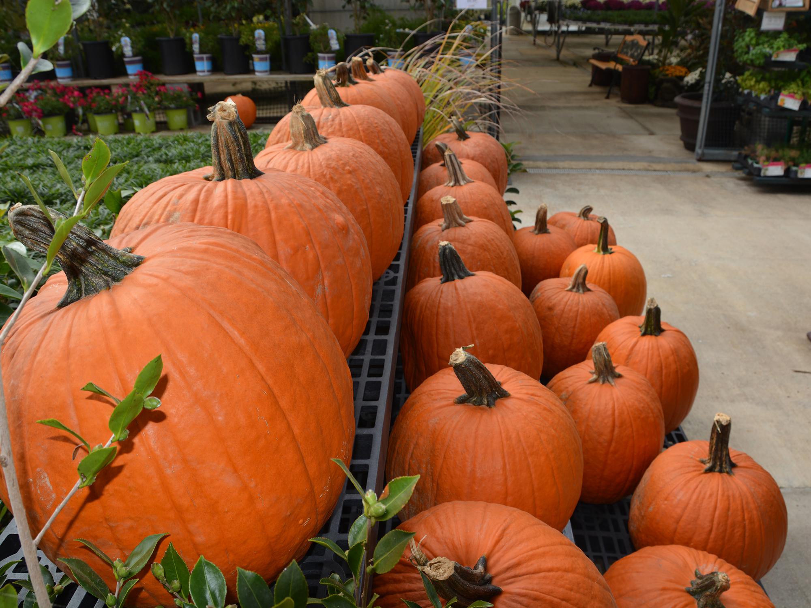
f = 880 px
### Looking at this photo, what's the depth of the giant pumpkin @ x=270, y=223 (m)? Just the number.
1.20

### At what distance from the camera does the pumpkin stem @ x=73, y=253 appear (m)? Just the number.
0.86

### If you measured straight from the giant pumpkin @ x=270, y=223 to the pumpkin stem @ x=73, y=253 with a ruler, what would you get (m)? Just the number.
0.37

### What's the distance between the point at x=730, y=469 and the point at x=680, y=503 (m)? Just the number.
0.11

